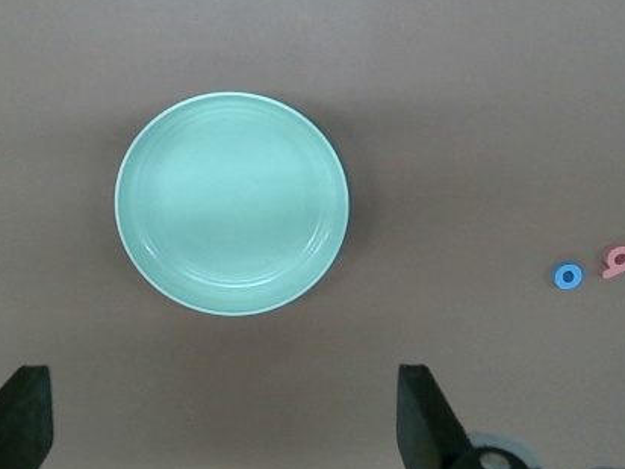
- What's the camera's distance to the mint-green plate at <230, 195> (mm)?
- 516 mm.
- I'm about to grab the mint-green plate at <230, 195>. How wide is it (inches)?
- 7.8 in.
